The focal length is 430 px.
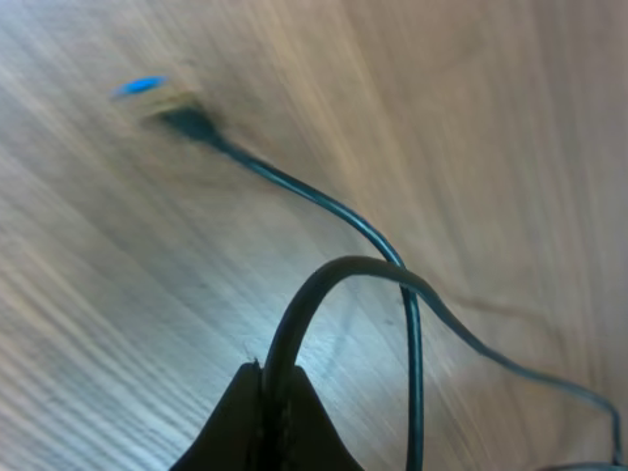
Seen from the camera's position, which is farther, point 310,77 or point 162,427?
point 162,427

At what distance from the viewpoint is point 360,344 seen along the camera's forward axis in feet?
0.86

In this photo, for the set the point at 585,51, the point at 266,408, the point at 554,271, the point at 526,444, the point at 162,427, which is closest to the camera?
the point at 266,408

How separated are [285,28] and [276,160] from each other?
0.177 ft

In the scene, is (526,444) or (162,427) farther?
(526,444)

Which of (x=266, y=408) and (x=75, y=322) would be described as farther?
(x=75, y=322)

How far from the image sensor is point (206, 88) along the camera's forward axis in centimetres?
16.4

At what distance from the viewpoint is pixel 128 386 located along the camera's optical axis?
198 millimetres

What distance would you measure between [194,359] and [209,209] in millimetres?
80

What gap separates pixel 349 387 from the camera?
27.5 cm

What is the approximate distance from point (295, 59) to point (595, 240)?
0.940ft

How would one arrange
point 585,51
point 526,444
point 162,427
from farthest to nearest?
point 526,444 > point 585,51 > point 162,427

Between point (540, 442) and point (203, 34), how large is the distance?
0.49 meters

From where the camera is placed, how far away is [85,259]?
6.54 inches

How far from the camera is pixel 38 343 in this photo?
17.0 cm

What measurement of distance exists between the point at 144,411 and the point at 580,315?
355 millimetres

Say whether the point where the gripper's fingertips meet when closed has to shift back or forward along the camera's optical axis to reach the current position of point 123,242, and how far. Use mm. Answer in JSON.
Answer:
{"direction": "forward", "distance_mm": 76}

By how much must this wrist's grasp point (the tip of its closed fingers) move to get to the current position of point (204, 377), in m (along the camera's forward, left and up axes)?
(0.123, 0.047, -0.040)

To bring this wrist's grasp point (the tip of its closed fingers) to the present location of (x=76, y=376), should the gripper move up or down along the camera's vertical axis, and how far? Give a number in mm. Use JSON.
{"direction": "down", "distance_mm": 30}

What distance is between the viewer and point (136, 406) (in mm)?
205

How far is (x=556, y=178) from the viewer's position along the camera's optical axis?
29.0cm

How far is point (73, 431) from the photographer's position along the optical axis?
0.19 metres

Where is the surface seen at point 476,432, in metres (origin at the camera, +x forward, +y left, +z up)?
(0.376, -0.139, -0.169)

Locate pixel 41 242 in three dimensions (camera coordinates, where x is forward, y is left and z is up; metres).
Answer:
(0.156, 0.107, -0.003)

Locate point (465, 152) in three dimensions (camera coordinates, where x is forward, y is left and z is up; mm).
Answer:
(242, -83, 46)

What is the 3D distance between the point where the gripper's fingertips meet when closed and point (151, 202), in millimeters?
106

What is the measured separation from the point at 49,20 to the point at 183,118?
54 millimetres
